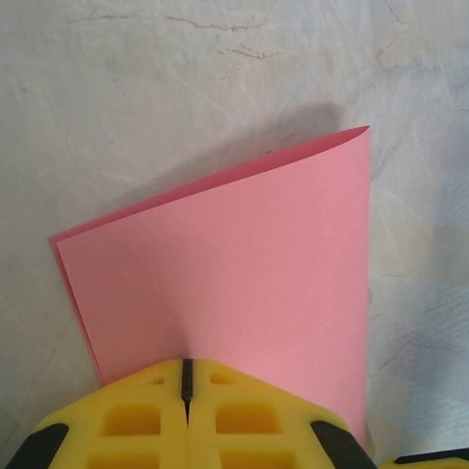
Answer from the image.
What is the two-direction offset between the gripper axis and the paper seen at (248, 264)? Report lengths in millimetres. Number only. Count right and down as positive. [15, -24]
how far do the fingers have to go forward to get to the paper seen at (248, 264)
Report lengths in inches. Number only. 0.6
